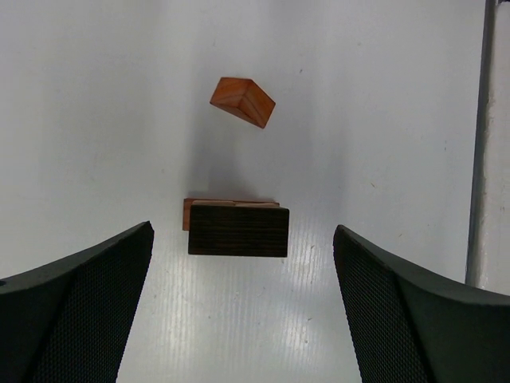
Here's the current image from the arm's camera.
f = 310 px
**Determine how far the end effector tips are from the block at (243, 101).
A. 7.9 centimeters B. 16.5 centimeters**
B. 16.5 centimeters

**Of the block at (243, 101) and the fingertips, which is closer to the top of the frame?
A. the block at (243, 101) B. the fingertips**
A. the block at (243, 101)

